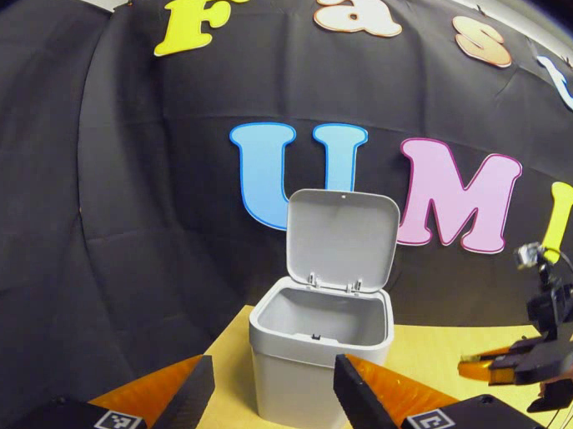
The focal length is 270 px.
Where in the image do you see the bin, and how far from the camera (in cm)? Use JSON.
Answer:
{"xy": [316, 357], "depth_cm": 30.4}

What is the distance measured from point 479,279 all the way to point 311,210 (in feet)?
2.003

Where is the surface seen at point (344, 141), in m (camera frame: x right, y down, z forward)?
(0.145, -0.209, 0.633)

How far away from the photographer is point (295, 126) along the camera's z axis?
638 mm

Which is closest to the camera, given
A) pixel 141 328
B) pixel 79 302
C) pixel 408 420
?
pixel 408 420

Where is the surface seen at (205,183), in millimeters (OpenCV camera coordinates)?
(-223, -102, 719)

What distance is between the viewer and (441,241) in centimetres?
63.8

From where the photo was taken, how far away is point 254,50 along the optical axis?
589 mm

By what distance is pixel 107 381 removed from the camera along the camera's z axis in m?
0.574

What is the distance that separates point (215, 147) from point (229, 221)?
0.237 metres

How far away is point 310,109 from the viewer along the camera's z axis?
624 millimetres

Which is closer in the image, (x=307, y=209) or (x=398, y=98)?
(x=307, y=209)

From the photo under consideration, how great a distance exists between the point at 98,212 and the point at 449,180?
37.45 inches

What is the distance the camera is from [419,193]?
625mm

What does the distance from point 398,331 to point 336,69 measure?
0.883 m

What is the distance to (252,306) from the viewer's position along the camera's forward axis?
846mm

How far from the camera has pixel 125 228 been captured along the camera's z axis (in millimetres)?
689

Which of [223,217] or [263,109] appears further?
[223,217]

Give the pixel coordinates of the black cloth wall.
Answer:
[12, 216]
